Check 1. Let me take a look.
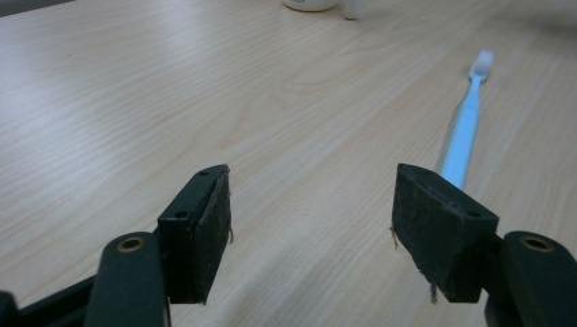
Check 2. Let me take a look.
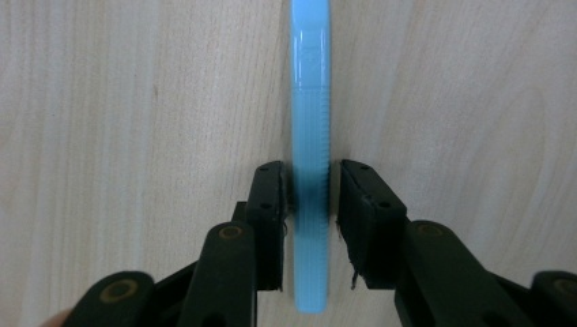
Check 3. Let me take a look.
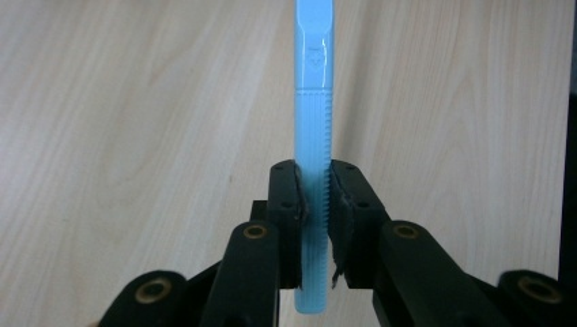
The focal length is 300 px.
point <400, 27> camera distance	20.1 centimetres.
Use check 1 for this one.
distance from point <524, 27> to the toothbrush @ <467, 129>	23.4 centimetres.
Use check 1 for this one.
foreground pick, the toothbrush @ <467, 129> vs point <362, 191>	Point <362, 191>.
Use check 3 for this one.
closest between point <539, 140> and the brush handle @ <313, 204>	The brush handle @ <313, 204>.
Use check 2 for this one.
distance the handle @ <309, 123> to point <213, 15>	4.8 centimetres.
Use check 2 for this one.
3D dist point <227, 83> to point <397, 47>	6.0 centimetres.
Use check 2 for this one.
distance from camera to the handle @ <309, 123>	10.2 centimetres.
